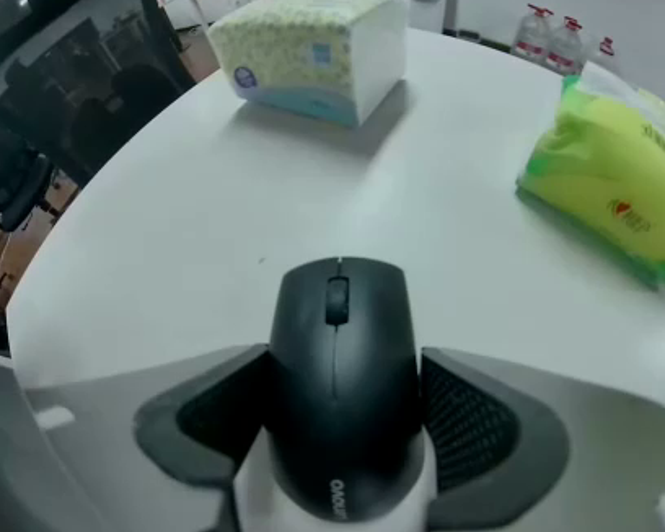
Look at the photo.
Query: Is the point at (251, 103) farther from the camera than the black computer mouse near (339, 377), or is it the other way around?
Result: point at (251, 103)
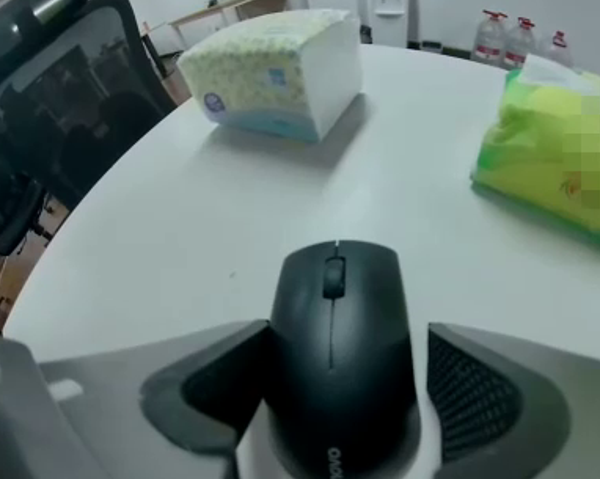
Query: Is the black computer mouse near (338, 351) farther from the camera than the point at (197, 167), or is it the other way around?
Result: point at (197, 167)
